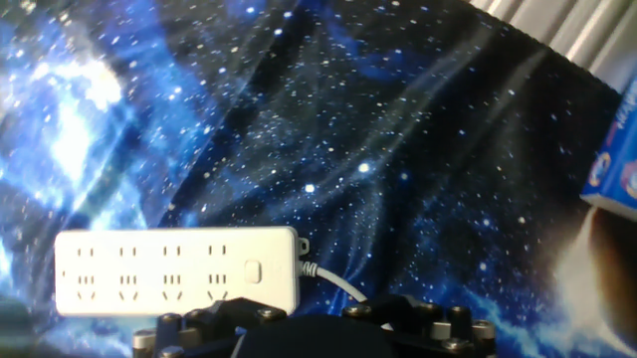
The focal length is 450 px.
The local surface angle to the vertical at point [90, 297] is 84°.
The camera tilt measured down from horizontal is 82°.
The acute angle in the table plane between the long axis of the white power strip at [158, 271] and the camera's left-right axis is 2°.
